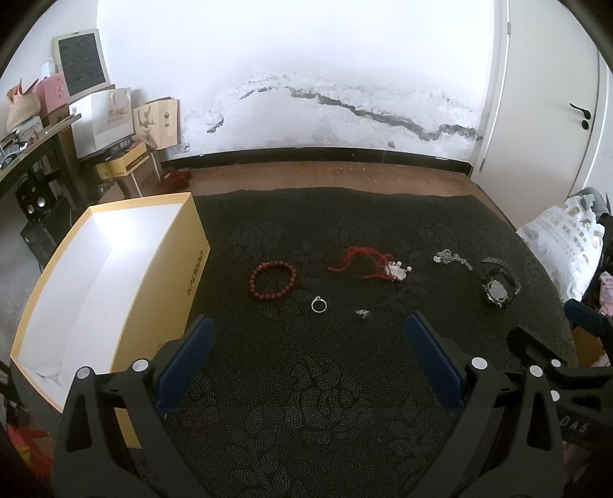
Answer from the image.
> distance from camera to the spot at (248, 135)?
~56.7 inches
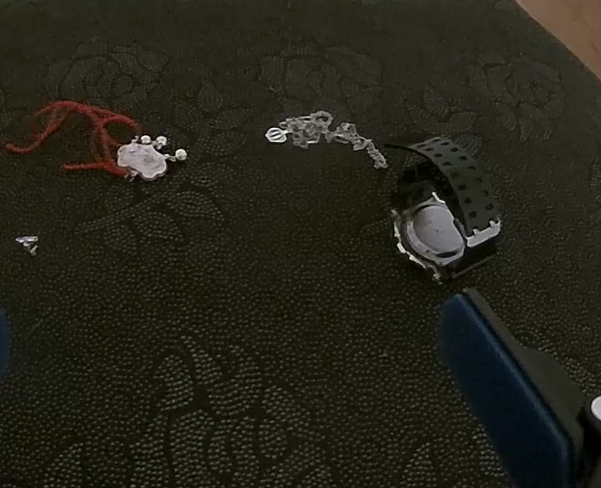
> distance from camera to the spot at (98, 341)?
~10.1 inches
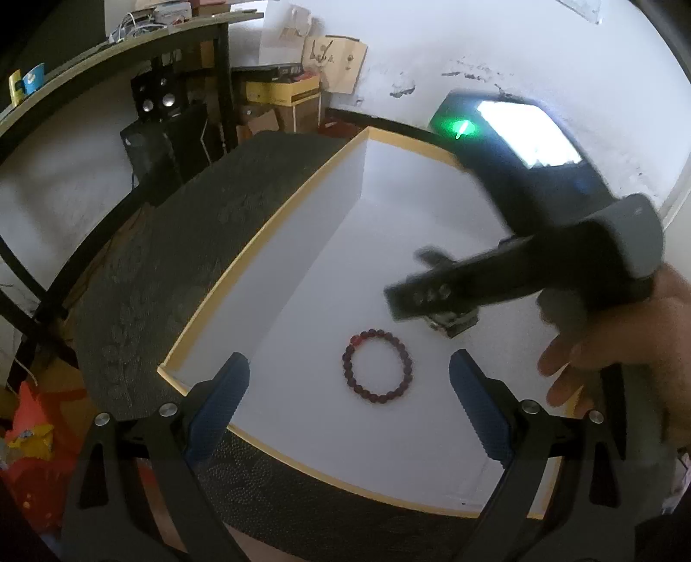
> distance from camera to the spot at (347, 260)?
~11.5 inches
